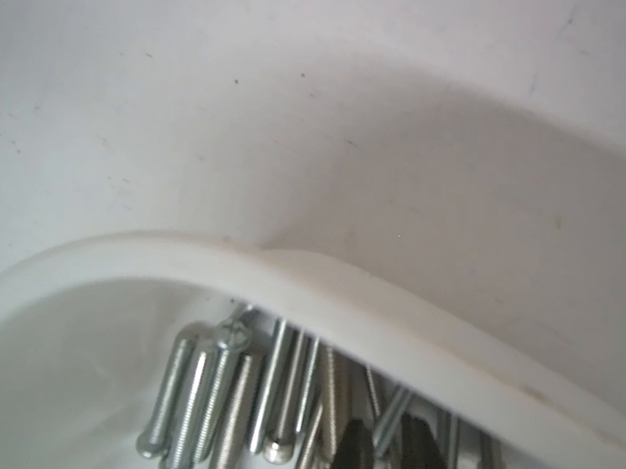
From where this photo was taken, how far away is pixel column 380, row 277? Reply in plain English.
Its depth is about 12 centimetres.
distance camera pixel column 162, row 57
Reply in plain English.
Roughly 13 centimetres from the viewpoint.
How far from the camera would you say pixel column 74, row 11 is? Reply in plain English.
It's roughly 14 centimetres from the lens.
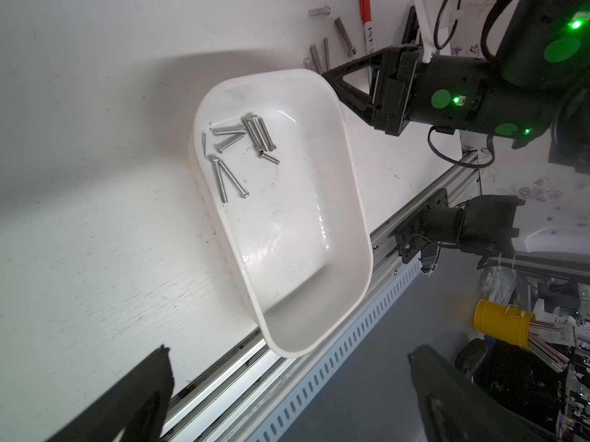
From where this photo was taken, how far away is pixel column 539, row 94? Reply in plain English.
Its depth is about 19 centimetres.
distance camera pixel column 5, row 425
Reply in plain English.
Roughly 17 centimetres from the viewpoint.
How far from the camera would you say pixel column 463, row 210 is? Reply in plain English.
It's roughly 43 centimetres from the lens.
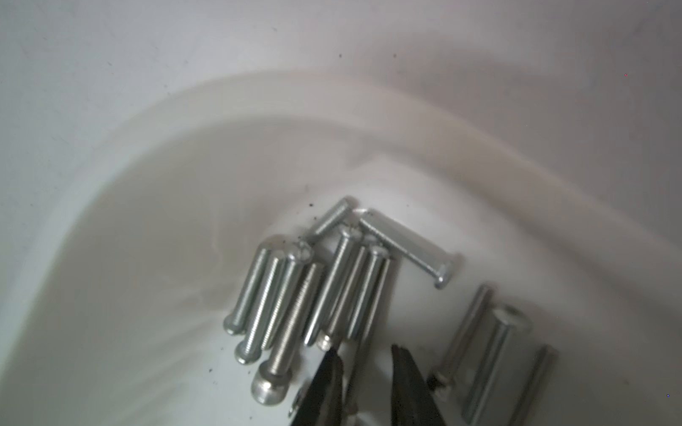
From where this photo was taken, how far away is pixel column 319, row 382? Reply in plain English.
Its depth is about 8 centimetres.
distance camera pixel column 649, row 192
Reply in plain English.
Roughly 8 centimetres from the viewpoint.
How far from the camera would you say pixel column 548, row 396 is? Reply in plain English.
It's roughly 9 centimetres from the lens.
